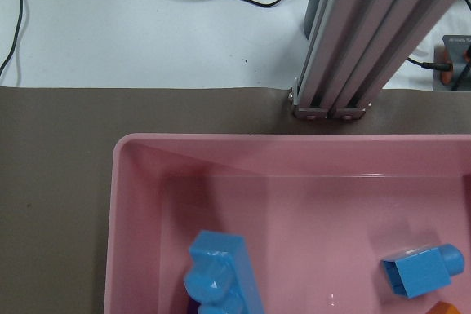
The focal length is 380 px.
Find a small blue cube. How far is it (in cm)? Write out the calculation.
Pixel: (419, 271)
Edges: (389, 281), (463, 256)
Apparent span = sqrt((463 - 389)^2 + (281 - 256)^2) = 78 px
Real span ≈ 6.2 cm
Depth = focal length * real span / apparent span = 380 * 6.2 / 78 = 30.2 cm
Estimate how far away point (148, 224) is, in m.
0.312
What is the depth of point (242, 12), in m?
0.505
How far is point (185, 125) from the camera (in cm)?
36.4
